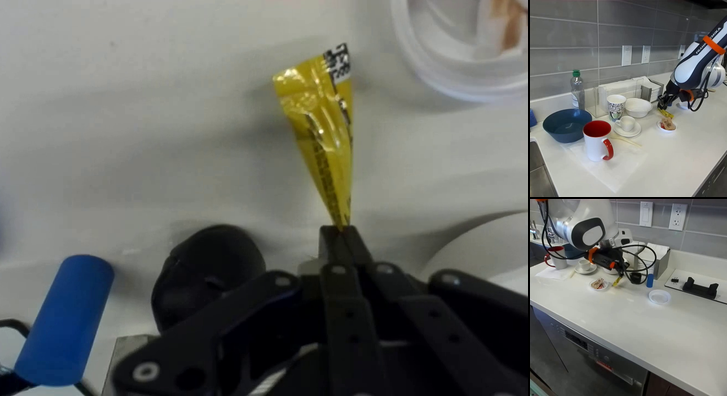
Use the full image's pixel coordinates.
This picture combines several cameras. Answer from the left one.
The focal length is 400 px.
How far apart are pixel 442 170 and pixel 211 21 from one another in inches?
4.98

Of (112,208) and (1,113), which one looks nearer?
(1,113)

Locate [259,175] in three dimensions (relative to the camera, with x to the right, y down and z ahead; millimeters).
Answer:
(-2, -11, 194)

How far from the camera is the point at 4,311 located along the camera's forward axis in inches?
10.24

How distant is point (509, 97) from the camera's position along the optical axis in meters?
0.170

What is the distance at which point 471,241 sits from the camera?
0.194m

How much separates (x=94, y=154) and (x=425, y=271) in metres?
0.178

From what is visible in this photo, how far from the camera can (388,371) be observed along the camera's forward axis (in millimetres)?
82

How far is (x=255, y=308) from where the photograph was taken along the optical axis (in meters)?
0.106

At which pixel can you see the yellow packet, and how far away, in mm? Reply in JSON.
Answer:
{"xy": [320, 120], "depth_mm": 146}

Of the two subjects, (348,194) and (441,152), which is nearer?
(348,194)

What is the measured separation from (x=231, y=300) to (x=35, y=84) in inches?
4.79

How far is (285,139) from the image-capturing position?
18.1cm

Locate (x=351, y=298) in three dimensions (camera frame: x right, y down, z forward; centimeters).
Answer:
(2.3, 2.6, 10.5)

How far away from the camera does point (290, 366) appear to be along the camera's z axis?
0.091 metres

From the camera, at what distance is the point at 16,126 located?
17.4 centimetres

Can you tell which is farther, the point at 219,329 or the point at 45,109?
the point at 45,109

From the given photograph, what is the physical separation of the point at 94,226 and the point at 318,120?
135mm
